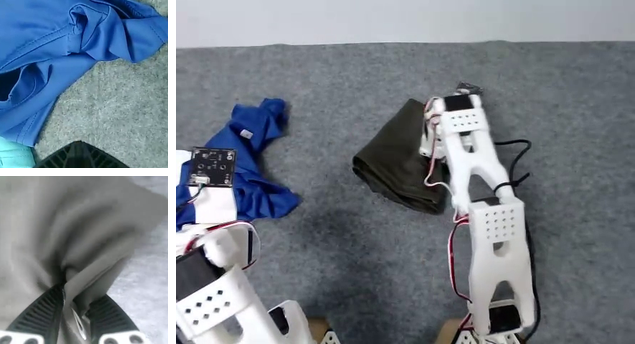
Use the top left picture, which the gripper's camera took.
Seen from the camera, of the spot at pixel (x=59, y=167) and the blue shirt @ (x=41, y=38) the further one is the blue shirt @ (x=41, y=38).
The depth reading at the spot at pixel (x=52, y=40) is 9.9 in.
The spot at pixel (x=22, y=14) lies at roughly 9.7 in from the camera.
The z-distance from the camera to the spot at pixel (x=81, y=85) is 10.1 in.
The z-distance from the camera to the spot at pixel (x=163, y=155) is 9.0 in.
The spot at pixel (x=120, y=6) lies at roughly 9.0 in from the camera.
